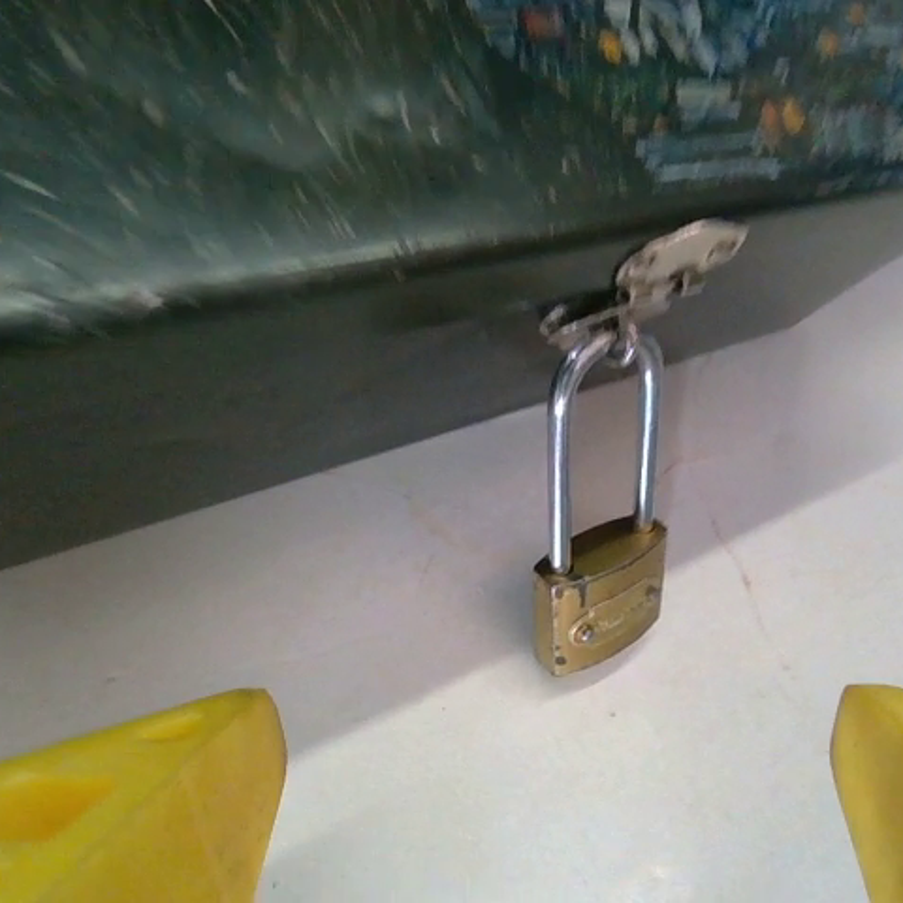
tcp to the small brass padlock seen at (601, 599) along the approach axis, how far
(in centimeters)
Estimated 4.9 centimetres.
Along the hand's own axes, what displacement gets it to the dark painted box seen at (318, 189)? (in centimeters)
In the gripper's frame, the offset from the fingertips to the dark painted box seen at (318, 189) is 2.5 centimetres left, 6.3 centimetres up and 0.9 centimetres forward.
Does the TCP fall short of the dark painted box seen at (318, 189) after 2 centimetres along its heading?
No.
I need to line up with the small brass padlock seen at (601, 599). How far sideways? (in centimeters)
0.9 centimetres right or so.
